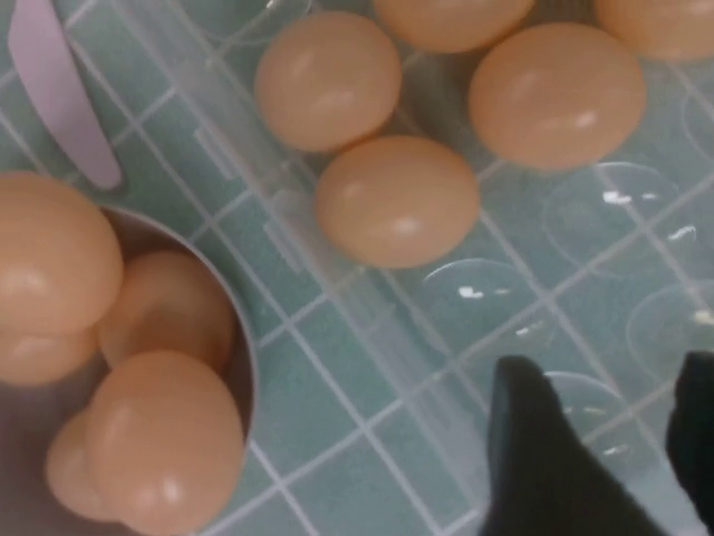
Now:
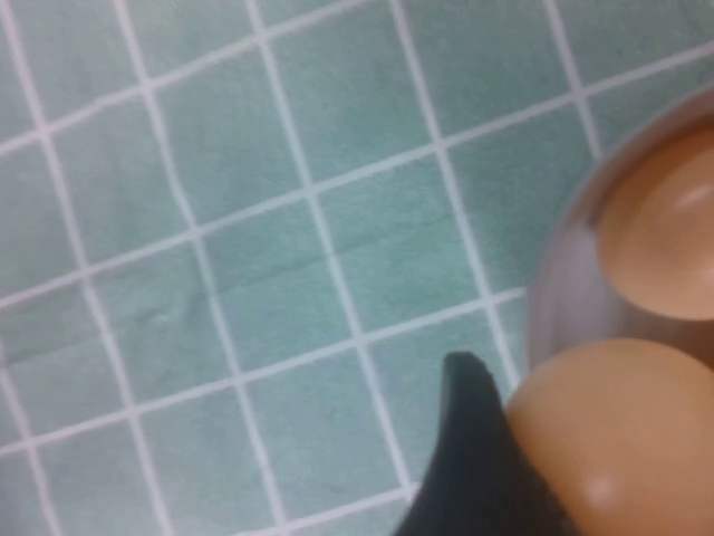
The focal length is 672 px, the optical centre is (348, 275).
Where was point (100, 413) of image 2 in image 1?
out of view
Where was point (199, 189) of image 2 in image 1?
out of view
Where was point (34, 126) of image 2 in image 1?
out of view
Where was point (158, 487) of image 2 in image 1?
out of view
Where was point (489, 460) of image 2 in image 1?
on the gripper
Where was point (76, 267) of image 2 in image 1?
out of view
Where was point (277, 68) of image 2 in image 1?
out of view
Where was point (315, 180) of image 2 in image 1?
out of view
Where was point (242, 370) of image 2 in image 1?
out of view
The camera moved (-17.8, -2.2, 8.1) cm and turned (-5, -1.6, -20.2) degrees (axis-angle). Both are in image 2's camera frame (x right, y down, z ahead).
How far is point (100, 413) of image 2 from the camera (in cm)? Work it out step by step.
In image 1: out of view, so can't triangulate
Estimated depth ≈ 23.1 cm
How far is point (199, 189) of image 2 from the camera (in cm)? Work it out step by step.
In image 1: out of view, so can't triangulate
Estimated depth ≈ 21.9 cm
